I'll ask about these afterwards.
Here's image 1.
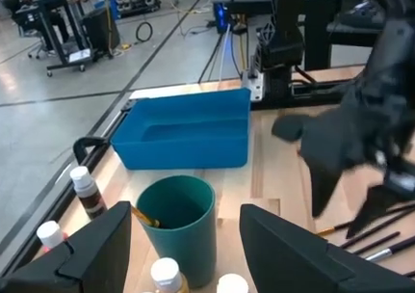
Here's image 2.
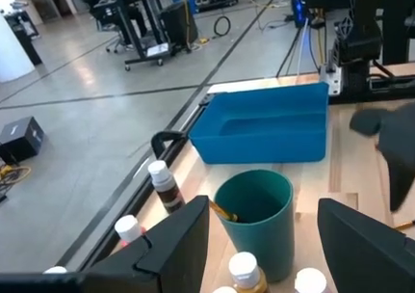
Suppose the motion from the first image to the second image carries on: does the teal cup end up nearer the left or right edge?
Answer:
Right
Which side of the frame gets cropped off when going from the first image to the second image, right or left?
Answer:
Right
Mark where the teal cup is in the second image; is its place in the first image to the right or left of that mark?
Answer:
Left
